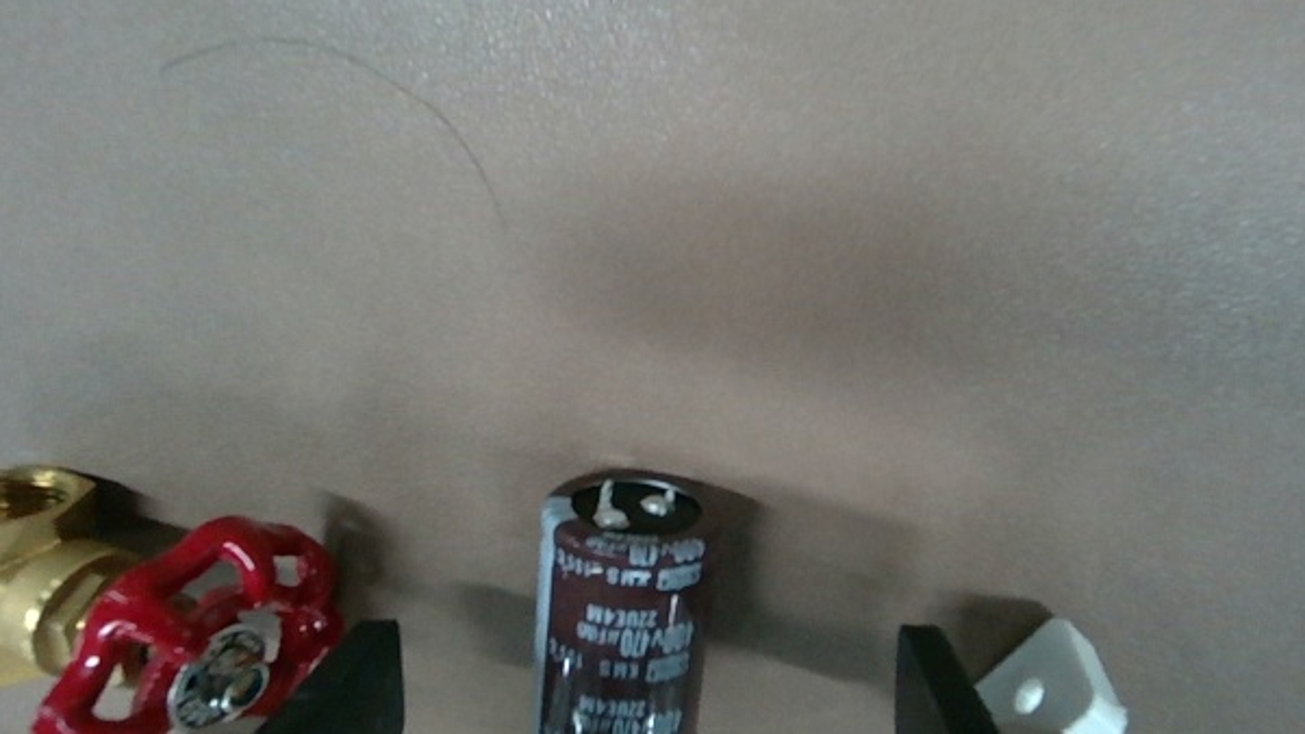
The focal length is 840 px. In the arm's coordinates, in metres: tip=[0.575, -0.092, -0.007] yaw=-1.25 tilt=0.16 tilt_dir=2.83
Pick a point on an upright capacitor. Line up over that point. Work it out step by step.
Upright capacitor: pixel (622, 626)
Spot straight below the gripper: (649, 670)
Error right in the picture ~ 0.002 m
Error up in the picture ~ 0.027 m
Picture right, in the arm's axes = (cos(yaw), sin(yaw)) = (cos(-1.25), sin(-1.25)) = (0.315, -0.949)
Picture up, in the arm's axes = (-sin(yaw), cos(yaw)) = (0.949, 0.315)
Move = error right * picture right + error up * picture up = 0.002 * (0.315, -0.949) + 0.027 * (0.949, 0.315) = (0.026, 0.007) m
Goal = tip + move = (0.575, -0.092) + (0.026, 0.007) = (0.601, -0.085) m
Distance to move = sqrt(0.026**2 + 0.007**2) = 0.027 m
Lined up before moving (within 0.02 m)? 0.027 >= 0.02, so no
